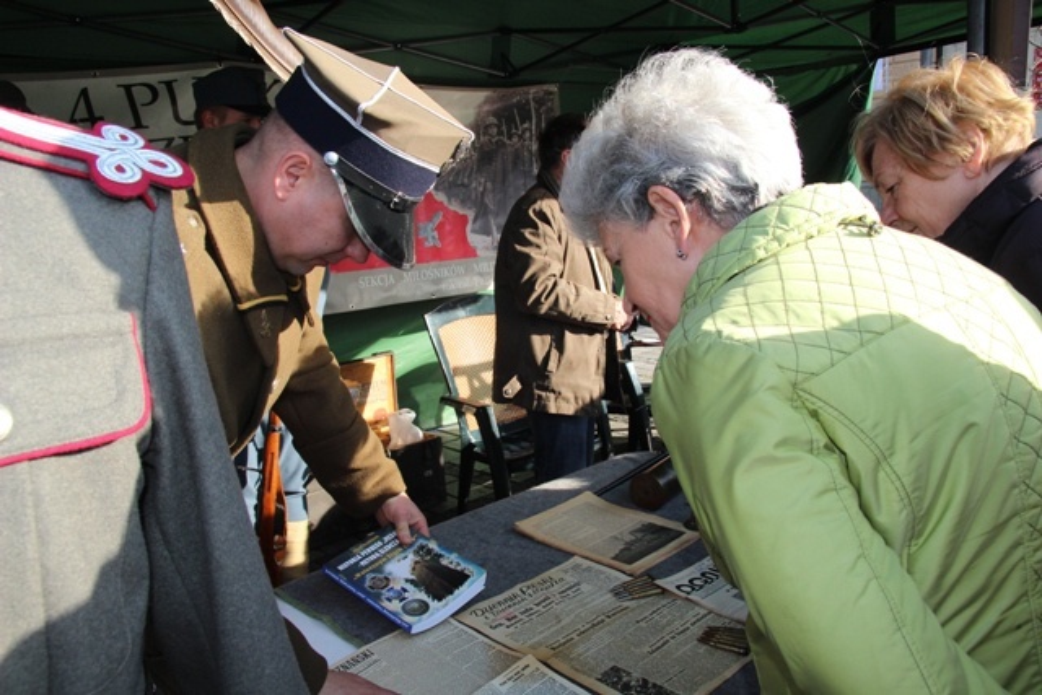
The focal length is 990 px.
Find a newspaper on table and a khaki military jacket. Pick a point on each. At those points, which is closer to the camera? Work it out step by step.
Newspaper on table: pixel (608, 533), depth ≈ 181.2 cm
Khaki military jacket: pixel (269, 332), depth ≈ 147.9 cm
Depths: 147.9 < 181.2
Closer to the camera: khaki military jacket
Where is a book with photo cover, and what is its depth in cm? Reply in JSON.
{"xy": [407, 578], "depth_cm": 160.2}
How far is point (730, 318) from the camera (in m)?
1.104
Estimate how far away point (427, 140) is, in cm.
152.7
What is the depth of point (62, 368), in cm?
101.7
